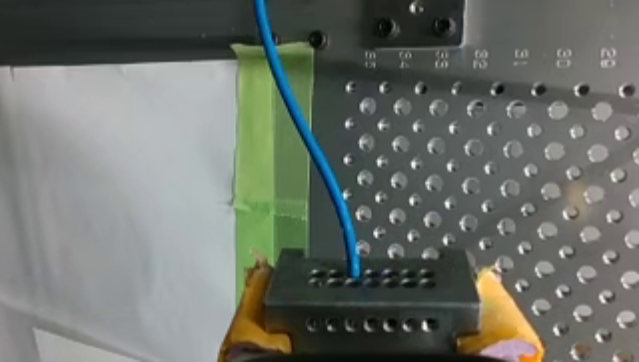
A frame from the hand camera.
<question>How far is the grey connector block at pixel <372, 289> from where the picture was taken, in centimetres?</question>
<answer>11.6</answer>
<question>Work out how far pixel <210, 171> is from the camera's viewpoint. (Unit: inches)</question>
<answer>15.1</answer>
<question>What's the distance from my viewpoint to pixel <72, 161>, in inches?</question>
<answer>17.2</answer>
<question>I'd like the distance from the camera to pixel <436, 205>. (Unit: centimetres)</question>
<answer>32.1</answer>
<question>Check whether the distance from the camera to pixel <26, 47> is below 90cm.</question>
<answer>yes</answer>
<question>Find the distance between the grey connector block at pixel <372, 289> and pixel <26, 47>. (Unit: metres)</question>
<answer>0.417</answer>
